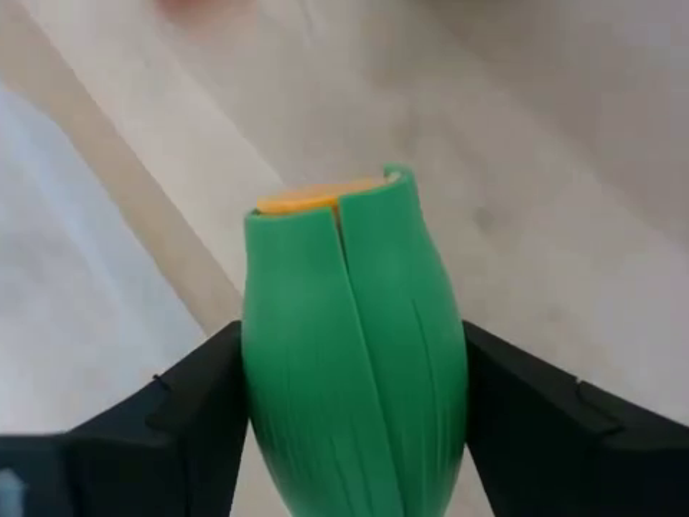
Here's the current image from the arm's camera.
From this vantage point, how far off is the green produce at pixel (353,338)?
roughly 8cm
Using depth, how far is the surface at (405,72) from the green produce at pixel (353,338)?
roughly 16cm
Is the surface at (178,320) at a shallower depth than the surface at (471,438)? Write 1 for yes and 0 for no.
0
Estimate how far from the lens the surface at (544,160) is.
roughly 19cm
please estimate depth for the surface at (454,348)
roughly 8cm
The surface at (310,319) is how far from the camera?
roughly 8cm
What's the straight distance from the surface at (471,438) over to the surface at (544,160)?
roughly 14cm
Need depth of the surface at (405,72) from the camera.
roughly 21cm
